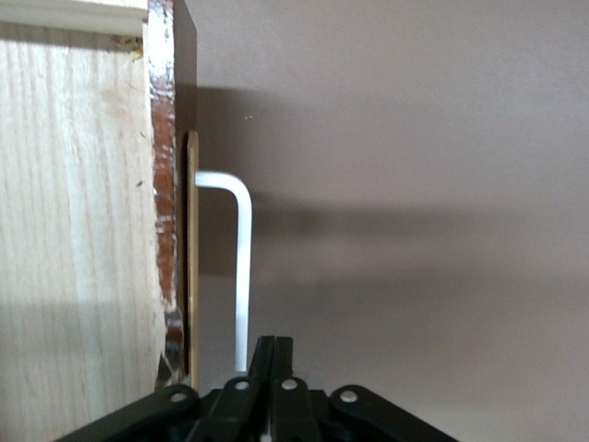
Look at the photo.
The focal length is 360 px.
Give me the range from the camera to the white bar handle located at (244,267).
Approx. 0.184 m.
Give me the range from the camera to the point at (185,198).
Approx. 0.167 m.
Give me the range from the camera to the point at (60,133).
Approx. 0.203 m.
Give me the range from the camera to the point at (143,205).
Approx. 0.218 m.
Give me the range from the camera to the point at (184,421).
Approx. 0.105 m.
Give me the range from the camera to the point at (375,84).
Approx. 0.325 m.
Give the depth of the point at (185,92) relative to the camera.
Approx. 0.162 m.
Camera distance of the point at (261,372)?
Approx. 0.130 m.
